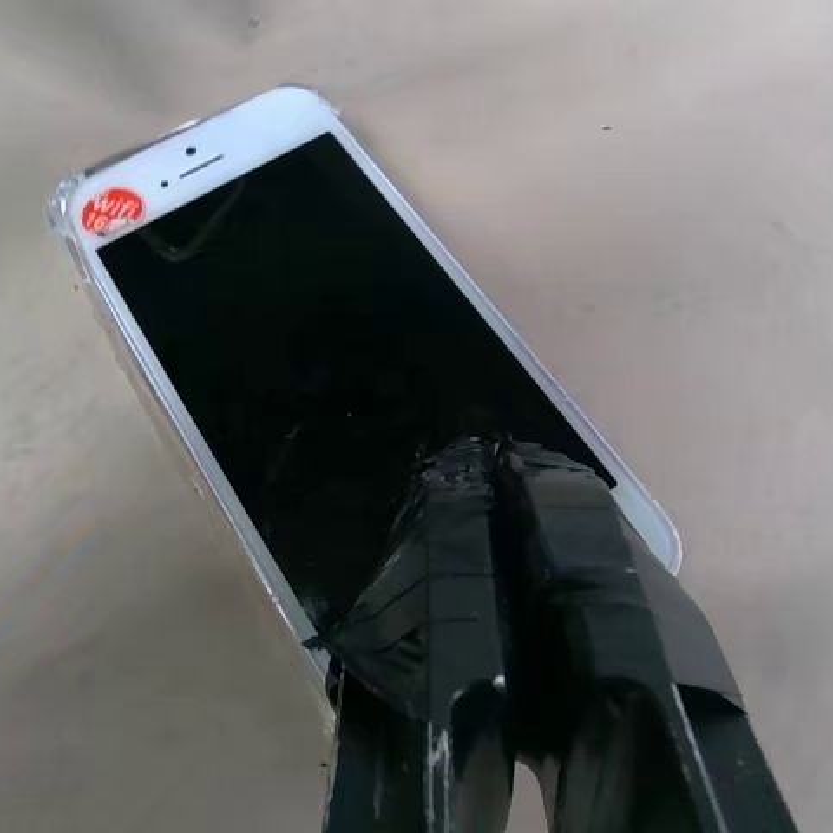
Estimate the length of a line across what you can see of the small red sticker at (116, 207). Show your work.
True span ≈ 1.1 cm
Opposite edges: (82, 220), (141, 198)
Span in the image = √((141 − 82)² + (220 − 198)²) = 63 px
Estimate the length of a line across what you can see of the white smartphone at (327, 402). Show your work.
True span ≈ 5.7 cm
Opposite edges: (205, 482), (488, 300)
Span in the image = √((488 − 205)² + (482 − 300)²) = 336 px
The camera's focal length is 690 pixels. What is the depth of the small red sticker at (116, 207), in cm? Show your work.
Distance from the camera = focal length × true span / span in the image = 690 × 1.1 / 63 = 12.0 cm
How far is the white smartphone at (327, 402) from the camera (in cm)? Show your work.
Distance from the camera = focal length × true span / span in the image = 690 × 5.7 / 336 = 11.7 cm
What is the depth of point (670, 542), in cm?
10.7
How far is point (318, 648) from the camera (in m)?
0.097
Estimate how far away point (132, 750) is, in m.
0.095
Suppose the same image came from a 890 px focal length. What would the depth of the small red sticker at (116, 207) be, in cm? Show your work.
Distance from the camera = focal length × true span / span in the image = 890 × 1.1 / 63 = 15.5 cm
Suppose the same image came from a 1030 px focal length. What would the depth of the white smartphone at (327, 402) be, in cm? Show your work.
Distance from the camera = focal length × true span / span in the image = 1030 × 5.7 / 336 = 17.5 cm
